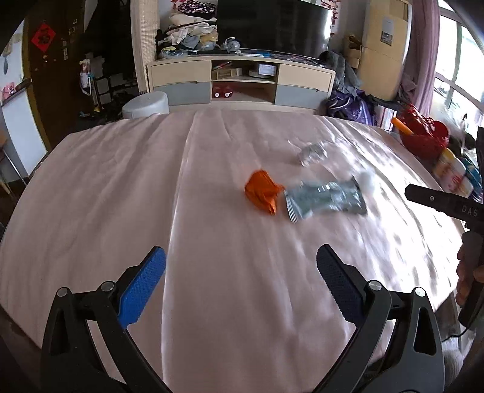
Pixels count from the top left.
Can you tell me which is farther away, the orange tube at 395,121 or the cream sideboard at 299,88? the cream sideboard
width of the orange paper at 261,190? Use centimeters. 3.8 cm
